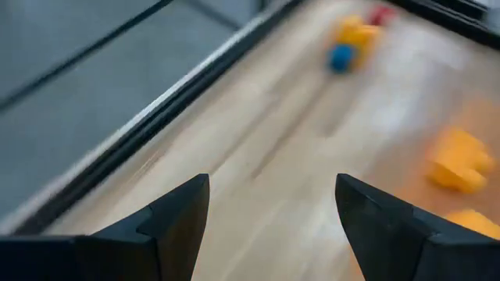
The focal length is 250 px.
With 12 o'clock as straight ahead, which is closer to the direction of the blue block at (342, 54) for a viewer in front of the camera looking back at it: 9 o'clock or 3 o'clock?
9 o'clock
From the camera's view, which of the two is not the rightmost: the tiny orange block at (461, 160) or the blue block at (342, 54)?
the blue block
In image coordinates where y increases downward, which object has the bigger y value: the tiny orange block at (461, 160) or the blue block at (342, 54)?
the tiny orange block
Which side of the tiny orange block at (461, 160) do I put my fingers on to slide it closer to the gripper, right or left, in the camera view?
right
